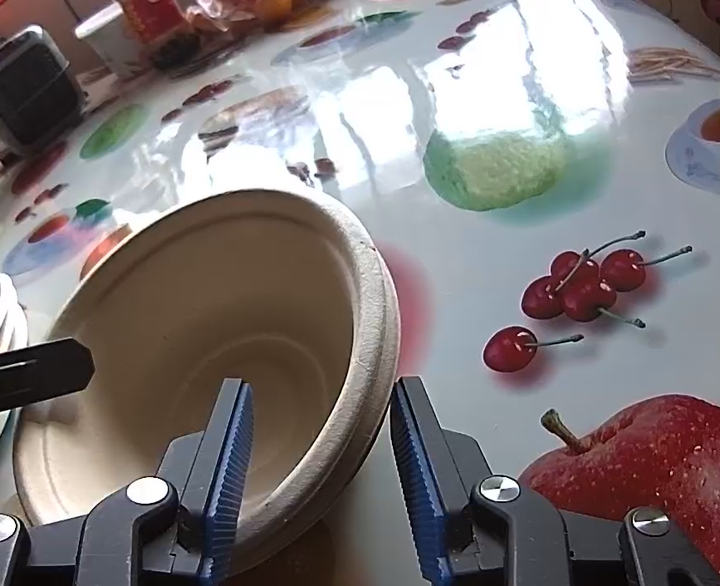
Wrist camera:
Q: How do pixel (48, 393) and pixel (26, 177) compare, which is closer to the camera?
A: pixel (48, 393)
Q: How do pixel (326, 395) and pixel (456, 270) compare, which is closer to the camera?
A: pixel (326, 395)
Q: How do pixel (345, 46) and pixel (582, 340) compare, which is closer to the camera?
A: pixel (582, 340)
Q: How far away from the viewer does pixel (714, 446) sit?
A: 119 mm
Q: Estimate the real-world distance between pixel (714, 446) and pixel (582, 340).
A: 59 mm
